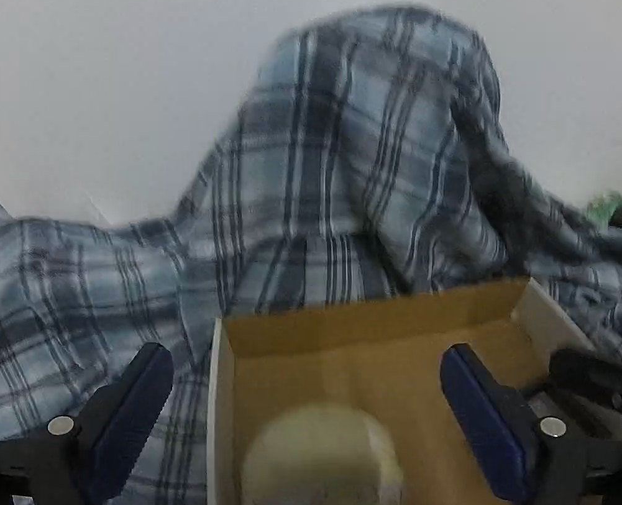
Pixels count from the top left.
> Distance to the spot at (369,341) exceeds distance to the spot at (319,173) by how much? Tell me briefly.
The spot at (369,341) is farther by 5.3 cm.
> Estimate how far from the lens the spot at (456,126) is. Tell me briefly.
Estimated at 21.7 cm.
> I need to know which of the spot at (126,59) and the spot at (309,208) is farther from the camera. Tell me briefly.
The spot at (126,59) sits farther back.
> What's the 3D distance the spot at (309,208) to the spot at (456,126)? Tell me briefly.
Around 10.6 cm.
> camera to the spot at (124,503) distance pls
Tell me briefly.
Its depth is about 15.7 cm.
